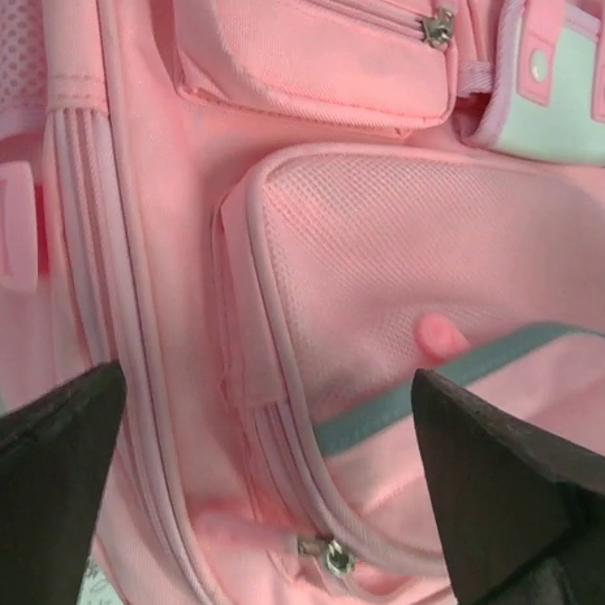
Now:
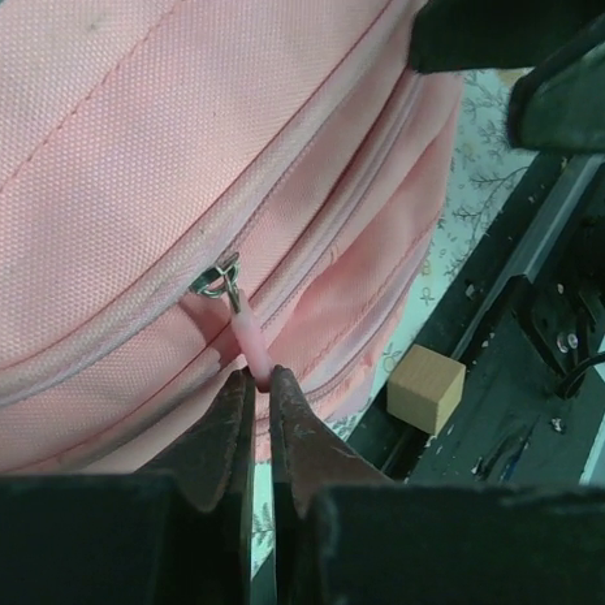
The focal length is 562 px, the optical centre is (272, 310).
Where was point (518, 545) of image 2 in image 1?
on the gripper
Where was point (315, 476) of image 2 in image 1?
on the gripper
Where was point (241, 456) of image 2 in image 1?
on the gripper
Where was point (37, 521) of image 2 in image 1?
on the gripper
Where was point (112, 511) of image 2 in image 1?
on the gripper
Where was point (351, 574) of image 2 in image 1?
on the gripper
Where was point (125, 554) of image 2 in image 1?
on the gripper
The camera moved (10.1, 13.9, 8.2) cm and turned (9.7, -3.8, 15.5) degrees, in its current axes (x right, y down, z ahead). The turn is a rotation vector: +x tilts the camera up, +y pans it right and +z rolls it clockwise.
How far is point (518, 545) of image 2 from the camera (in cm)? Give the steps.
Same point in image 1: it moves with the camera, so can't triangulate
Depth by eye ≈ 3.2 cm
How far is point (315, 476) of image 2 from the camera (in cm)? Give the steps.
Same point in image 1: it moves with the camera, so can't triangulate
Depth by eye ≈ 7.7 cm
